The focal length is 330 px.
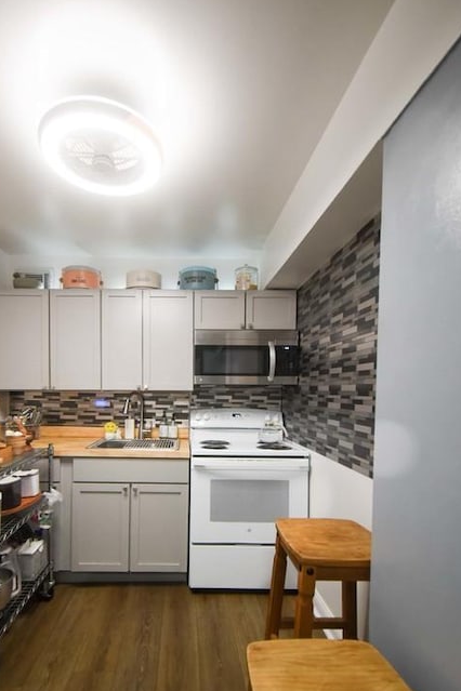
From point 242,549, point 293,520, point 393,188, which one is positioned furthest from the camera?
point 242,549

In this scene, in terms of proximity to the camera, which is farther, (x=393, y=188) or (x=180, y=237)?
(x=180, y=237)

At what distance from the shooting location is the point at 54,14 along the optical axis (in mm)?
1117

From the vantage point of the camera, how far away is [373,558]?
97 cm

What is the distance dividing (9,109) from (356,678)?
7.12 ft

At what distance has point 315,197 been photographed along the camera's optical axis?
68.3 inches

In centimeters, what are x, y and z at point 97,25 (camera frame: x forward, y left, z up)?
(116, 43, 96)

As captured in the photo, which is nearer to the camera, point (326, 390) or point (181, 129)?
point (181, 129)

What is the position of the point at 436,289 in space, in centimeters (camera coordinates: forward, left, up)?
(86, -46, 10)

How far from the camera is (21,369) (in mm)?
2356

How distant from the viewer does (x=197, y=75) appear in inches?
53.8

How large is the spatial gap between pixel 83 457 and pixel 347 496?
5.10ft

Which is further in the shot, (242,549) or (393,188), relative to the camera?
(242,549)

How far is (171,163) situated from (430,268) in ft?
4.55

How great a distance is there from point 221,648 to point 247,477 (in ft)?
2.88

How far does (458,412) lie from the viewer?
2.44 ft

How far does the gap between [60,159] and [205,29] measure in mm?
663

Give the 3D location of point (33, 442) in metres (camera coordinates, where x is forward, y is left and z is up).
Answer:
(2.09, 1.44, -0.73)

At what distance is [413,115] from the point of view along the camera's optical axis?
104 cm

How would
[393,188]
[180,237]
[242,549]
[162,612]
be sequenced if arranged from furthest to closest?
[180,237], [242,549], [162,612], [393,188]

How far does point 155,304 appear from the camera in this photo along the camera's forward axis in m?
2.56

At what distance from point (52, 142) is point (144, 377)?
1.56 meters

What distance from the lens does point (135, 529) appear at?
6.08 ft
